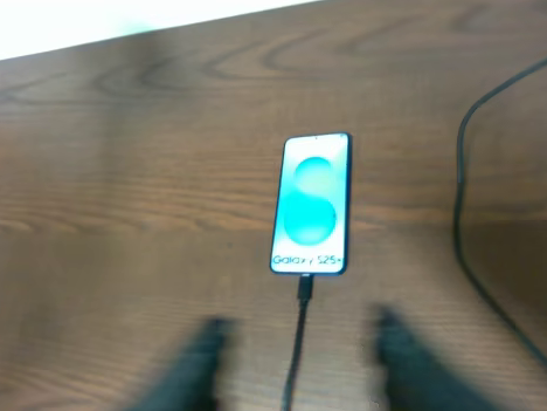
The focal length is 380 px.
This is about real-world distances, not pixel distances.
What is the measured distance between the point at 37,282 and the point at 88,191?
0.413 ft

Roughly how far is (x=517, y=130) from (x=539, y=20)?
151 mm

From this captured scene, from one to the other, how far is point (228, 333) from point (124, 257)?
163 mm

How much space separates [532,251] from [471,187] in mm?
75

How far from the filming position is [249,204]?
42.0 cm

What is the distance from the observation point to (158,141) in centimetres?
50.9

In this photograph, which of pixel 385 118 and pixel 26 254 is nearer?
pixel 385 118

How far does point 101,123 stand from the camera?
0.56m

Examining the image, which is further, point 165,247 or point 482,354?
point 165,247

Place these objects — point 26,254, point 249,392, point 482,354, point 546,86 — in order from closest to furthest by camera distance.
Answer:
point 482,354
point 249,392
point 546,86
point 26,254

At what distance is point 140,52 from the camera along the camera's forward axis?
1.998 feet

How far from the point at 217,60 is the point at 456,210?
0.38 metres

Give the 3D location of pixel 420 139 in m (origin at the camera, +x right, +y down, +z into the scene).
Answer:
(0.154, -0.068, 0.390)

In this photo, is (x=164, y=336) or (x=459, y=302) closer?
(x=459, y=302)

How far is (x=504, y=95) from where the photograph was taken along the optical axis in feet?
1.25

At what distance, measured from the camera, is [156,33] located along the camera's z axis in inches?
24.38

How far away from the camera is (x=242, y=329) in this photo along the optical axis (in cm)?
36.2

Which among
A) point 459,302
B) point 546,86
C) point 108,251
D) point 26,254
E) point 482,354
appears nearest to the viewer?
point 482,354

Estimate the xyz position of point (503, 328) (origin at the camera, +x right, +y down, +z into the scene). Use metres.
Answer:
(0.184, 0.098, 0.295)

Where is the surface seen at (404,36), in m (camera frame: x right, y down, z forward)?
(0.162, -0.206, 0.456)

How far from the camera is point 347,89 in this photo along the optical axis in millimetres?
448

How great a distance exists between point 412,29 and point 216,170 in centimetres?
29.5

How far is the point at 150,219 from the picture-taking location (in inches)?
17.92
